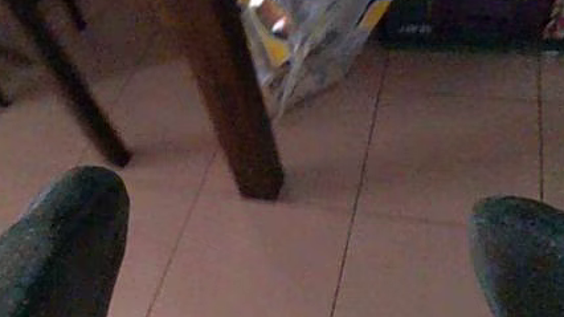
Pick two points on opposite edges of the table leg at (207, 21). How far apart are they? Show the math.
Real size ≈ 8.6 cm
Opposite edges: (173, 33), (238, 12)
Apparent size = sqrt((238 - 173)^2 + (33 - 12)^2) = 68 px
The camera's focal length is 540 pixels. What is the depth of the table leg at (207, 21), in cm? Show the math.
Distance from the camera = focal length * real size / apparent size = 540 * 8.6 / 68 = 68.3 cm
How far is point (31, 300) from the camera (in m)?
0.063
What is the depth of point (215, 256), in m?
0.872
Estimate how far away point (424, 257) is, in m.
0.813
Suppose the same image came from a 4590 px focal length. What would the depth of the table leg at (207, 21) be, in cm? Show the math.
Distance from the camera = focal length * real size / apparent size = 4590 * 8.6 / 68 = 580.5 cm
